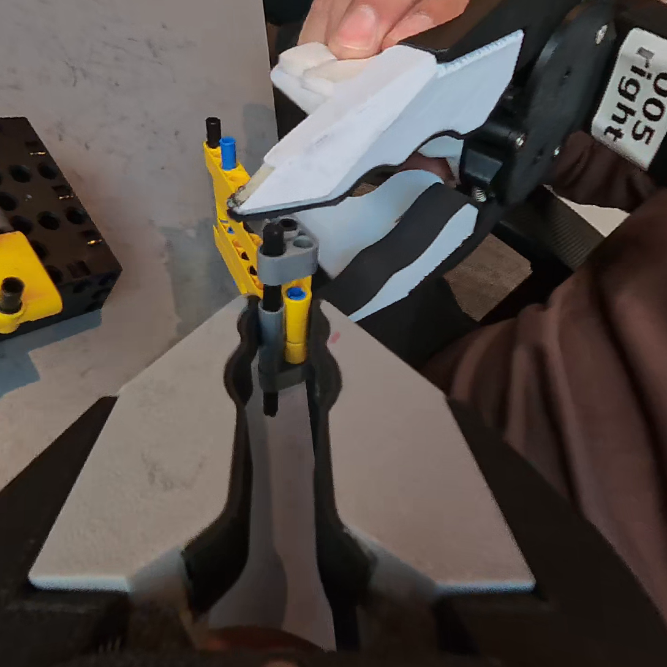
Looking at the surface at (597, 261) and the surface at (109, 468), the one further back is the surface at (597, 261).
The picture puts the surface at (638, 261) at a depth of 292 millimetres.
The surface at (322, 453) has a depth from the camera of 83 millimetres.
From the look of it, the surface at (460, 220) is 191 millimetres from the camera.
The distance from the camera to the surface at (39, 286) is 113 millimetres.
The depth of the surface at (517, 333) is 311 millimetres.
Measured in 3D, the distance from the surface at (638, 261) to the surface at (517, 333) is 72 millimetres.
The 3D distance between the surface at (460, 220) and the surface at (322, 453) comes to 133 millimetres.
